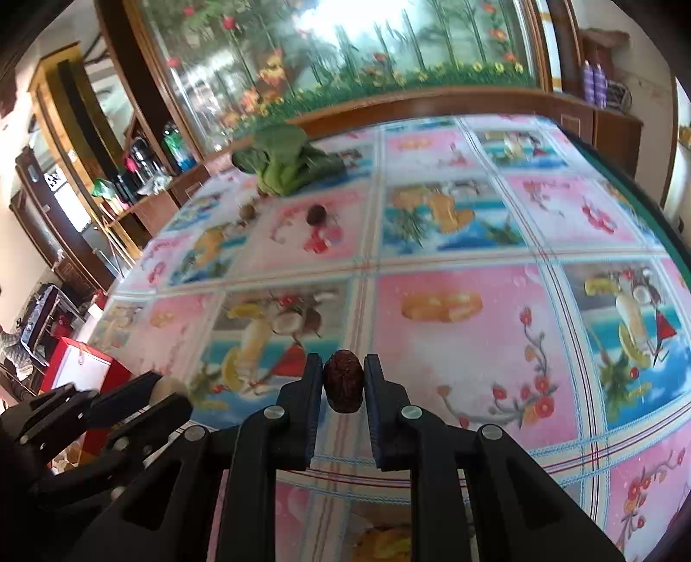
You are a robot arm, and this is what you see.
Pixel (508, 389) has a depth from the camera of 0.116 m.
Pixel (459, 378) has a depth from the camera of 0.131 m.
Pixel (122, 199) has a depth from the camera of 1.176 m.
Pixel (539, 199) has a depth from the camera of 0.203 m.
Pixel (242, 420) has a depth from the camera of 0.151 m.
